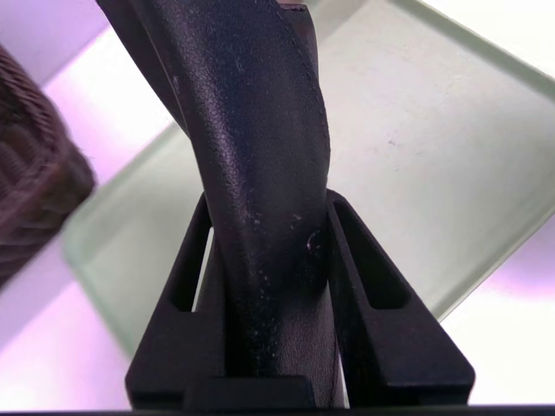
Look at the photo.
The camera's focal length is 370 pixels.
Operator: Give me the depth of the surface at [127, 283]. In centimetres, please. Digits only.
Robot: 31.2
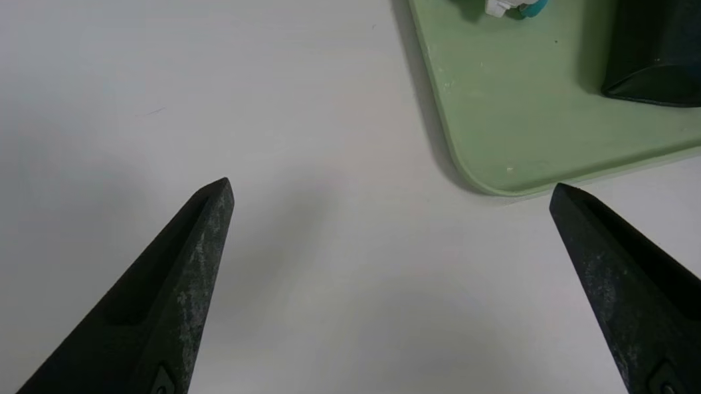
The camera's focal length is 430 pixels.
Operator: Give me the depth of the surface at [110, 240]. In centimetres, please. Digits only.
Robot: 21.9
